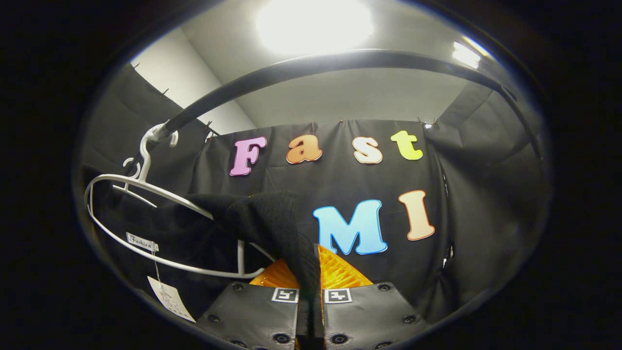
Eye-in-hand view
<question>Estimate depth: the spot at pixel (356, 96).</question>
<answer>About 216.8 centimetres from the camera.</answer>
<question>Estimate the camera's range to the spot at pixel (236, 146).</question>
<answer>Approximately 107.1 centimetres.</answer>
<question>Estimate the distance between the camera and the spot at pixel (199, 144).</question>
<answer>107.7 centimetres or so.</answer>
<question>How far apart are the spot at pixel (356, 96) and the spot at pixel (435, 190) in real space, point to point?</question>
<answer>It comes to 219.1 centimetres.</answer>
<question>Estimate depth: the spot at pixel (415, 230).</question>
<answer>Somewhere near 59.0 centimetres.</answer>
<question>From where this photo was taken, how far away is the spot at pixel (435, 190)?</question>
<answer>I'd say 67.8 centimetres.</answer>
